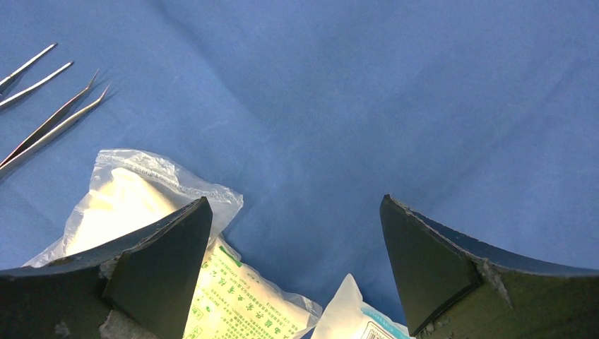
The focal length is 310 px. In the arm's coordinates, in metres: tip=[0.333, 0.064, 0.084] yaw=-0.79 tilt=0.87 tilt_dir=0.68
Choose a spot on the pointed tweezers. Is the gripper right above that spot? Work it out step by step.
Pointed tweezers: pixel (46, 132)
Spot straight below the gripper: (284, 191)
Offset right in the picture ≈ -0.161 m
Offset up in the picture ≈ 0.041 m
Picture right, in the arm's axes = (cos(yaw), sin(yaw)) = (cos(-0.79), sin(-0.79)) = (0.704, -0.710)
Picture up, in the arm's axes = (-sin(yaw), cos(yaw)) = (0.710, 0.704)
Move = offset right × picture right + offset up × picture up = -0.161 × (0.704, -0.710) + 0.041 × (0.710, 0.704) = (-0.084, 0.143) m
Goal = tip + move = (0.333, 0.064) + (-0.084, 0.143) = (0.249, 0.207) m
Length of the move = √((-0.084)² + 0.143²) = 0.166 m
Lined up (within 0.02 m)? 0.166 ≥ 0.02, so no
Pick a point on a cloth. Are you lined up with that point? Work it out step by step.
Cloth: pixel (325, 104)
Spot straight below the gripper: (284, 191)
Offset right in the picture ≈ 0.030 m
Offset up in the picture ≈ 0.063 m
Picture right, in the arm's axes = (cos(yaw), sin(yaw)) = (cos(-0.79), sin(-0.79)) = (0.704, -0.710)
Picture up, in the arm's axes = (-sin(yaw), cos(yaw)) = (0.710, 0.704)
Move = offset right × picture right + offset up × picture up = 0.030 × (0.704, -0.710) + 0.063 × (0.710, 0.704) = (0.066, 0.023) m
Goal = tip + move = (0.333, 0.064) + (0.066, 0.023) = (0.399, 0.087) m
Length of the move = √(0.066² + 0.023²) = 0.070 m
Lined up (within 0.02 m)? 0.070 ≥ 0.02, so no
